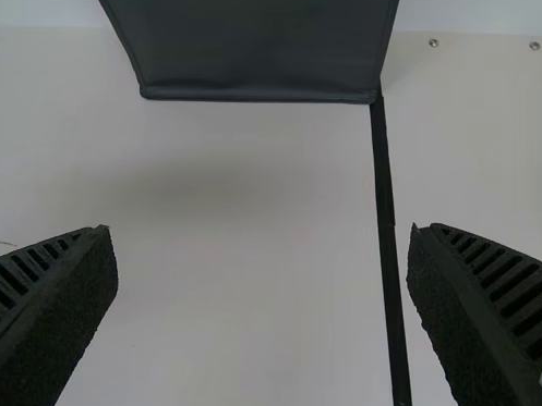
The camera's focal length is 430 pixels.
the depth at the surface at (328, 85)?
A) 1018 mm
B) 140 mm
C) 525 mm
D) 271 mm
C
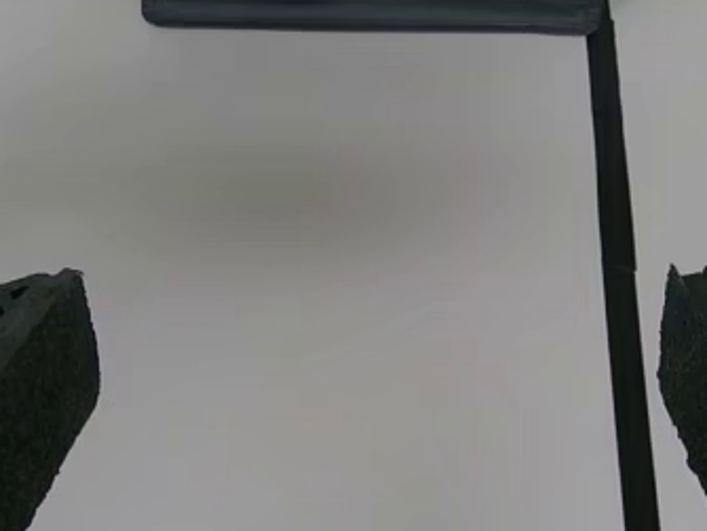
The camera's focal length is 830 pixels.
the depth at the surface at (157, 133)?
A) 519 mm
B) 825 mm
A
